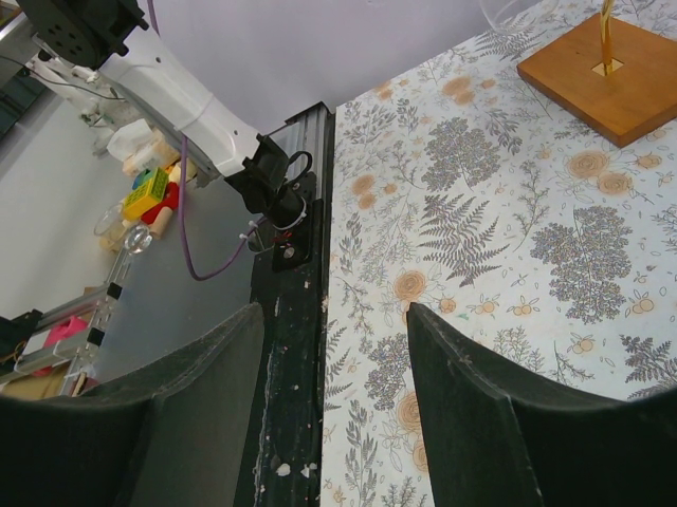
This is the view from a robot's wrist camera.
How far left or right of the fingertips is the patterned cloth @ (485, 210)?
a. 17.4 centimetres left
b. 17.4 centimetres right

b

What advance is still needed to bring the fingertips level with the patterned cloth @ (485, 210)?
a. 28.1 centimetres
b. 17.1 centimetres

a

